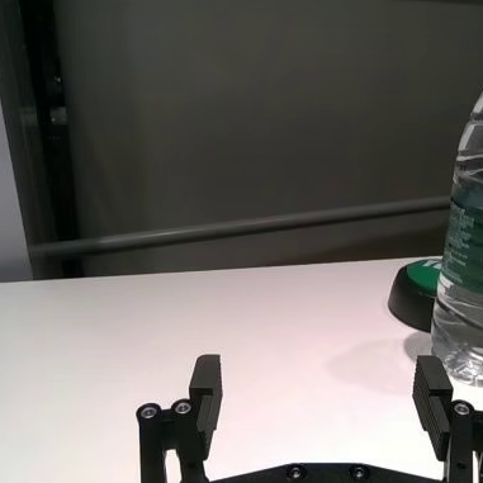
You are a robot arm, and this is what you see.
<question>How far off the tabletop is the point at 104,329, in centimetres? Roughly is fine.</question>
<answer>0</answer>
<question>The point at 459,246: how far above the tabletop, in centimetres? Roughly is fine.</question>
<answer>9</answer>
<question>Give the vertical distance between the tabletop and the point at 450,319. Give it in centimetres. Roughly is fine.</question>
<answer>4</answer>
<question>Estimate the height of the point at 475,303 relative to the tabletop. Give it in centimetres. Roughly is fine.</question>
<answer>6</answer>
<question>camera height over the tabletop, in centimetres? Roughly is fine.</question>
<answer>20</answer>
